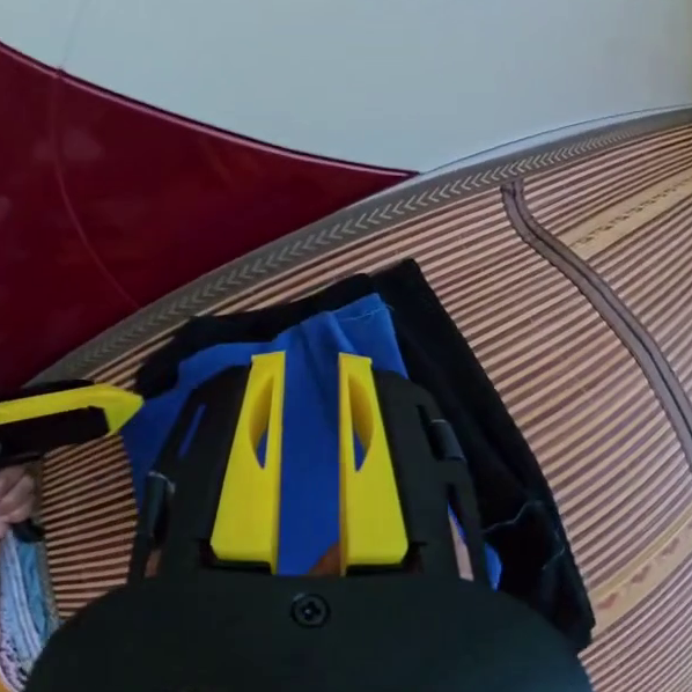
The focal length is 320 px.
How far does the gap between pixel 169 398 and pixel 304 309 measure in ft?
0.48

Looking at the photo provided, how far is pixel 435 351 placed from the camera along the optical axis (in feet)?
0.84

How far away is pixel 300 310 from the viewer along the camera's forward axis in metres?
0.28

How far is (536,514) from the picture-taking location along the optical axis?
188 millimetres

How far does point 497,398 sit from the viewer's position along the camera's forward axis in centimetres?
23.5

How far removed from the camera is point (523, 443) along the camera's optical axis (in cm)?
21.8

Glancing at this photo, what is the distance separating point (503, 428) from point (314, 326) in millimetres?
168

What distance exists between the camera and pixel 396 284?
0.29m

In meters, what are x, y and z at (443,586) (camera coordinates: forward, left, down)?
(0.047, -0.019, 0.042)

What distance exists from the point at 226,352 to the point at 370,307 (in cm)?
13.0

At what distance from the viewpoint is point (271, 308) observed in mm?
287

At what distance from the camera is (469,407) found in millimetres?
235

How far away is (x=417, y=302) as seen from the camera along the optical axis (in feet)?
0.91

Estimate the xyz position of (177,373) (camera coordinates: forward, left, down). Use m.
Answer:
(0.269, 0.152, 0.023)

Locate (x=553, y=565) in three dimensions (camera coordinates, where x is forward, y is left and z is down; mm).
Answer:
(171, -150, 148)
